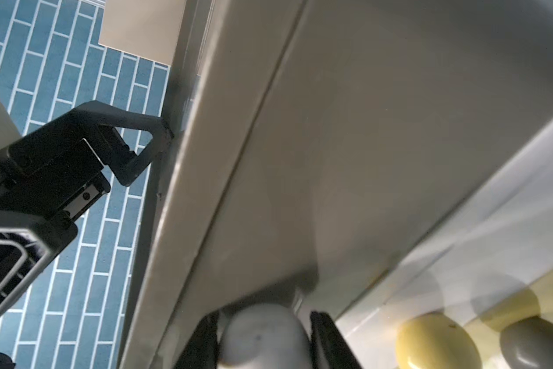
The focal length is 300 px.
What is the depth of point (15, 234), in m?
0.125
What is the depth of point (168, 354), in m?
0.108
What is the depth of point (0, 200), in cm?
16.3
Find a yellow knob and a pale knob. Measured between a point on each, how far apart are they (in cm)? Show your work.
Yellow knob: at (437, 358), depth ~ 10.6 cm
Pale knob: at (265, 354), depth ~ 7.8 cm
Offset in the image plane ~ 6.5 cm
Depth offset = 10.6 - 7.8 = 2.8 cm
Total distance = sqrt(offset in the image plane**2 + depth offset**2) = sqrt(6.5**2 + 2.8**2) = 7.1 cm
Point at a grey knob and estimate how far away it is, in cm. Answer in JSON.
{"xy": [540, 354], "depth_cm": 13.1}
